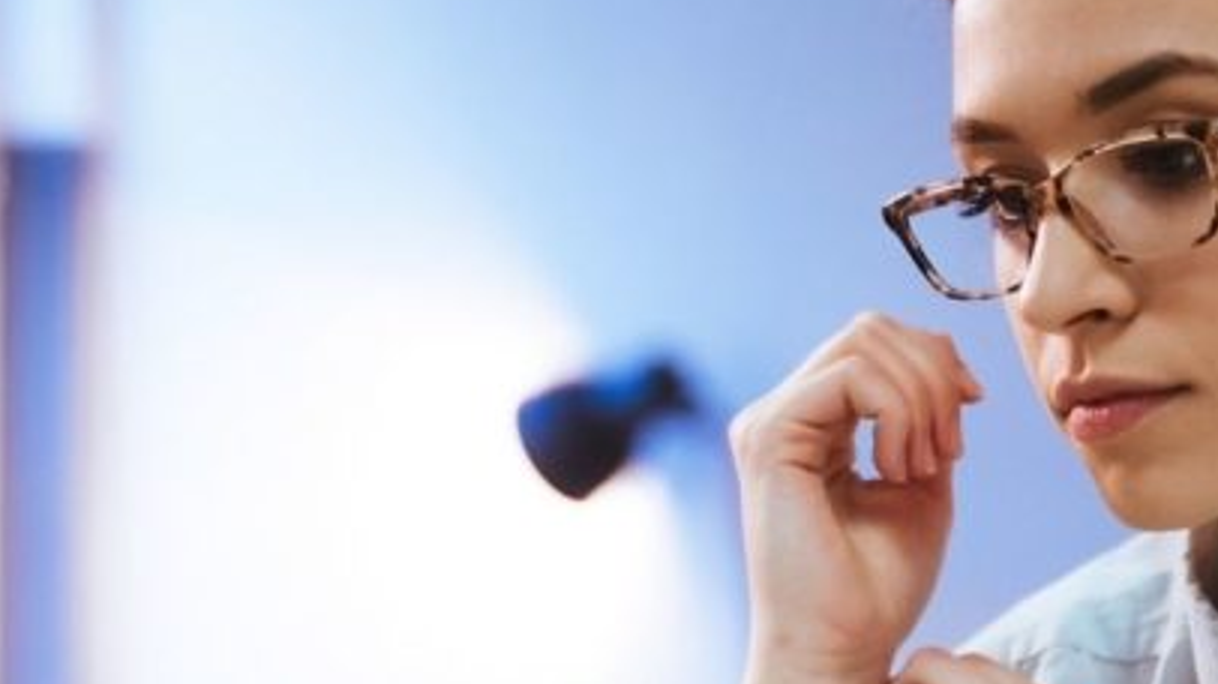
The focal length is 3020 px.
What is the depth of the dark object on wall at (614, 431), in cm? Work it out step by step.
Edges: (532, 469), (676, 359)
Real span: about 22.6 cm
Apparent span = sqrt((676 - 532)^2 + (469 - 359)^2) = 181 px
Depth = focal length * real span / apparent span = 3020 * 22.6 / 181 = 377.1 cm
